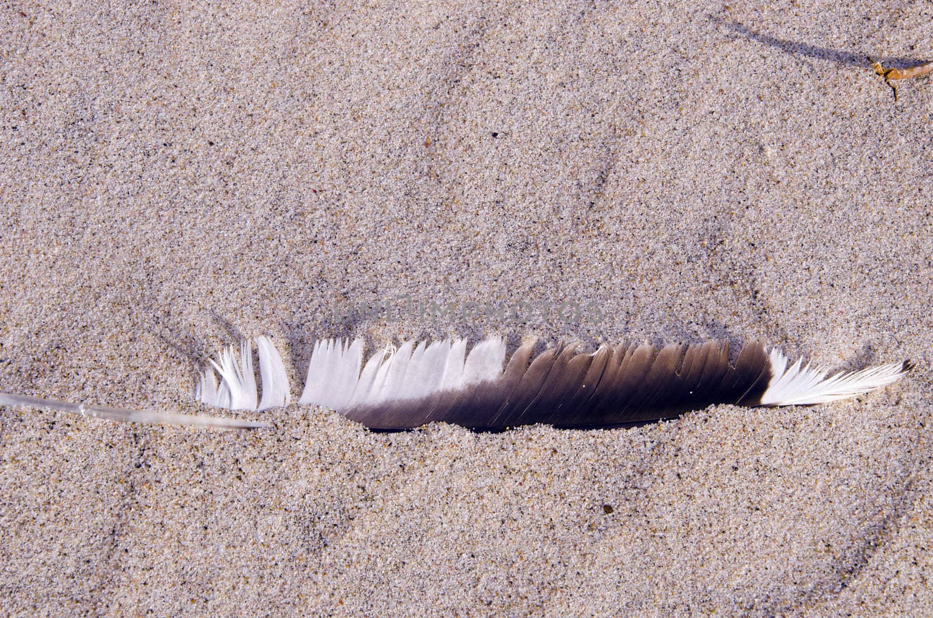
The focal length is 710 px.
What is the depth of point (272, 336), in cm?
23.3
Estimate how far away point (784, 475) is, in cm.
22.6
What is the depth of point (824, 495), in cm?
22.6
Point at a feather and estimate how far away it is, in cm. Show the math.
Pixel: (572, 383)
Opposite edges: (306, 388), (908, 369)
Apparent size = √((908 - 306)² + (388 - 369)²) = 602 px
True size ≈ 19.0 cm
Depth = focal length · true size / apparent size = 710 · 19.0 / 602 = 22.4 cm
